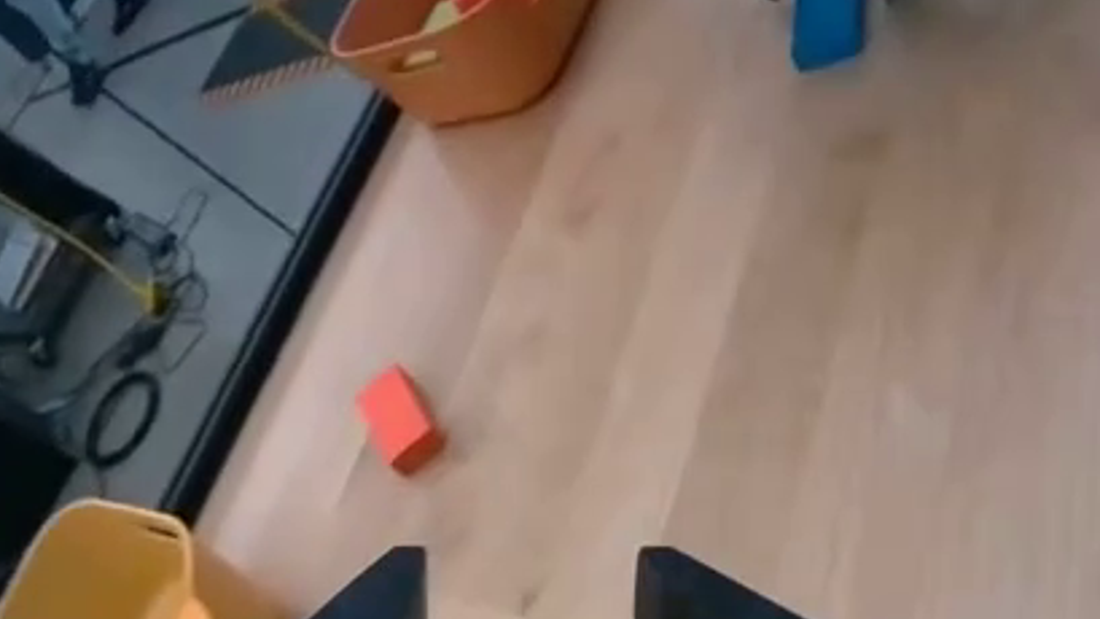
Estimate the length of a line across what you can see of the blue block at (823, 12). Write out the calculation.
True size ≈ 3.3 cm
Opposite edges: (794, 12), (864, 12)
Size in pixels = 864 - 794 = 70 px
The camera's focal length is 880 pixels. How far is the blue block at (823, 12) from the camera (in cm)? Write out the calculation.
Distance = focal length * true size / size in pixels = 880 * 3.3 / 70 = 41.5 cm
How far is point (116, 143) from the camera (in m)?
3.645
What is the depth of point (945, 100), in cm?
37.1
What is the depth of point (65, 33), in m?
4.542
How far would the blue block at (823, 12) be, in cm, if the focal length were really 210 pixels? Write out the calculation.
Distance = focal length * true size / size in pixels = 210 * 3.3 / 70 = 9.9 cm
